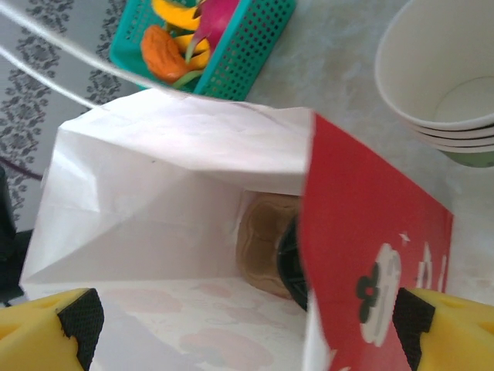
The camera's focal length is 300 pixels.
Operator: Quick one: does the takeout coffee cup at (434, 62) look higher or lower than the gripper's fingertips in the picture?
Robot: higher
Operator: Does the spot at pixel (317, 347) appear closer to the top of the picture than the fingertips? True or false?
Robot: false
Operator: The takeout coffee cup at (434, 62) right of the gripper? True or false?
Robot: true
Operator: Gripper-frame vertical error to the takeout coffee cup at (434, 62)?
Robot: up by 6.1 cm
